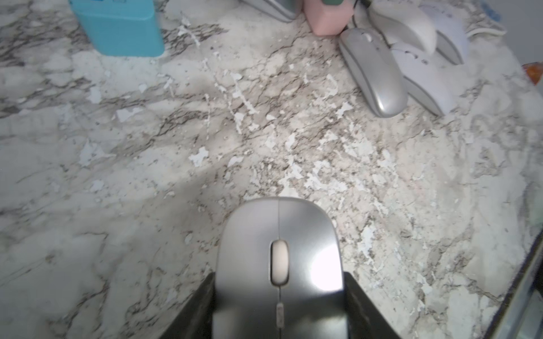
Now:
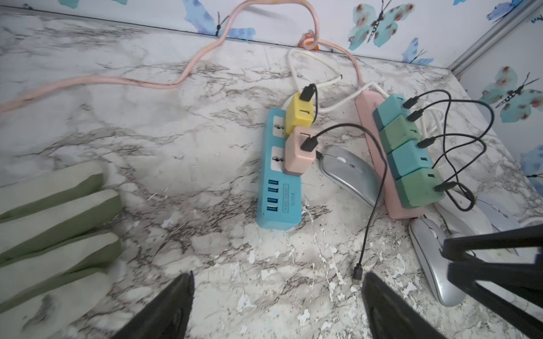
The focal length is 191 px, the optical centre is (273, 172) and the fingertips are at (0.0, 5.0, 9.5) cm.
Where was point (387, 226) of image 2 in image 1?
[312, 45]
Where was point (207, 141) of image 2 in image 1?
out of view
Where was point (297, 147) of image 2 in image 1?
out of view
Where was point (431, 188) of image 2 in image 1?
out of view
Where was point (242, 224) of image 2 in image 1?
[67, 53]
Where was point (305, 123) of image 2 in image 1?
out of view
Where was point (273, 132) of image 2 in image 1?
out of view
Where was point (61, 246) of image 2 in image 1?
out of view
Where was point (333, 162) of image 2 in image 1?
out of view
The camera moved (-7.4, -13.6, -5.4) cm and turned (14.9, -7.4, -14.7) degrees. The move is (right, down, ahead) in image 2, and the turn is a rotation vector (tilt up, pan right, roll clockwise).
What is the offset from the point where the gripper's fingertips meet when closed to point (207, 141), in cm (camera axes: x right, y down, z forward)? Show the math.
Match in image 1: out of view, so can't triangulate
Estimated depth ~ 26.6 cm
Right of the camera ~ -9.3 cm
Down from the camera ~ -4.0 cm
Offset = (right, down, depth) - fingertips = (-9.3, -4.0, 26.6) - (0.0, 5.0, 9.5) = (-9.3, -9.0, 17.1) cm
Would closing now pinch that exact spot? no
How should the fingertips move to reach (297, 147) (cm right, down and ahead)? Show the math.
Match in image 1: out of view, so can't triangulate
Estimated depth ~ 20.8 cm
Right of the camera ~ 2.5 cm
Down from the camera ~ -2.6 cm
Offset = (right, down, depth) - fingertips = (2.5, -2.6, 20.8) - (0.0, 5.0, 9.5) = (2.5, -7.6, 11.3) cm
Would closing now pinch that exact spot? no
